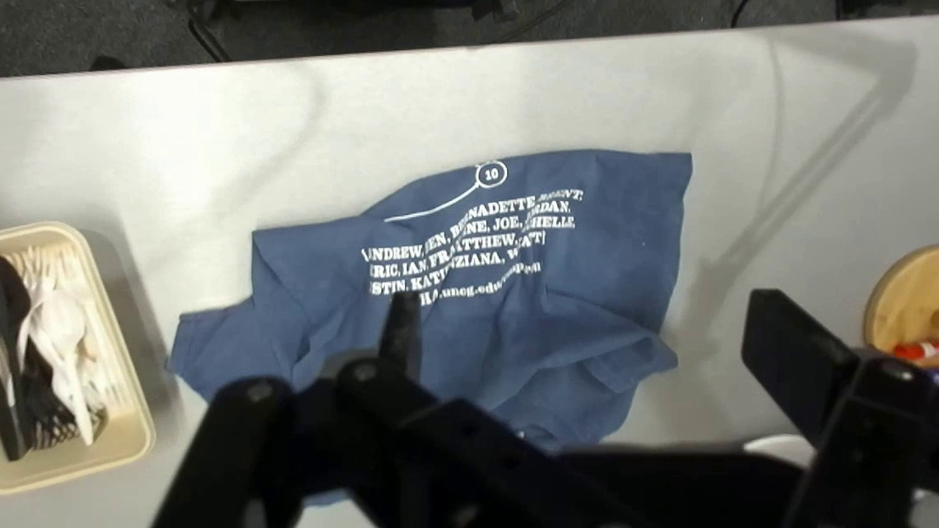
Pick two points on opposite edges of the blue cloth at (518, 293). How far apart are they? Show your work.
Actual span ≈ 41.9 cm
Endpoints: (252, 274), (666, 305)
Apparent span = sqrt((666 - 252)^2 + (305 - 274)^2) = 415 px
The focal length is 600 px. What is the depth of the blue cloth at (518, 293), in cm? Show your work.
Depth = focal length * actual span / apparent span = 600 * 41.9 / 415 = 60.6 cm
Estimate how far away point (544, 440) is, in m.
0.645
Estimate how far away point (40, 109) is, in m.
0.508
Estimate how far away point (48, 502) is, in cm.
59.1
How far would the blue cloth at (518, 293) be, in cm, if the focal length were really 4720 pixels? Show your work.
Depth = focal length * actual span / apparent span = 4720 * 41.9 / 415 = 476.5 cm
